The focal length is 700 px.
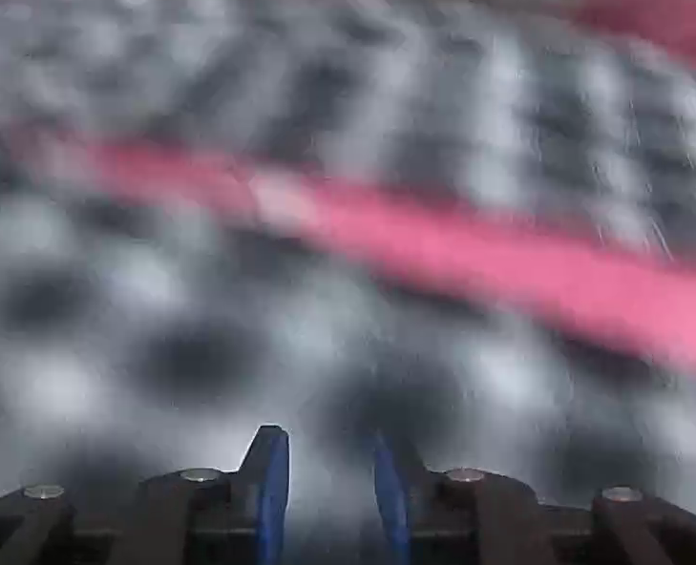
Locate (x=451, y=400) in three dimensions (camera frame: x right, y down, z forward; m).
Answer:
(0.031, 0.035, 0.209)

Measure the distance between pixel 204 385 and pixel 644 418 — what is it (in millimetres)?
136

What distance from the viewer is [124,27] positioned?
0.44m

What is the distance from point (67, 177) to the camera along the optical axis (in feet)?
0.95

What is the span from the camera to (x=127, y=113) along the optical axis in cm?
34.4

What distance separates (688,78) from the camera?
0.42 metres

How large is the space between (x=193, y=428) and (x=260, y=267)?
0.07 m

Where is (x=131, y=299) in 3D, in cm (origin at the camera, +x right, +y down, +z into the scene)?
(-7.3, 0.6, 23.5)

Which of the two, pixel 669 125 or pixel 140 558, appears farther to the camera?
pixel 669 125

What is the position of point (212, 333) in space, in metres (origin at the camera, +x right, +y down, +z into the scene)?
(-0.043, 0.016, 0.225)

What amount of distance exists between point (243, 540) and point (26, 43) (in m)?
0.42

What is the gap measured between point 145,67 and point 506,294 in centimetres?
25.6

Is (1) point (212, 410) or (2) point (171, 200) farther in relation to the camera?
(2) point (171, 200)

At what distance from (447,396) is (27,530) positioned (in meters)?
0.15

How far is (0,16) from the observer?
45.0 cm

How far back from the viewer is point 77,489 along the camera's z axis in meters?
0.18

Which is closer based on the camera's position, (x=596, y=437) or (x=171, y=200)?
(x=596, y=437)

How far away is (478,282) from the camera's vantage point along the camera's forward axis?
0.26 meters

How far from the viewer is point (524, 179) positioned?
1.026 ft

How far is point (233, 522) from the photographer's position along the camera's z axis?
0.09 m

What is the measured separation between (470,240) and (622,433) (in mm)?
105

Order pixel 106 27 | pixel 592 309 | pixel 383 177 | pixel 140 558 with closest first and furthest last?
pixel 140 558
pixel 592 309
pixel 383 177
pixel 106 27

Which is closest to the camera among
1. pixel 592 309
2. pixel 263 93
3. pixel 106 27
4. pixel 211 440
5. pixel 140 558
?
pixel 140 558
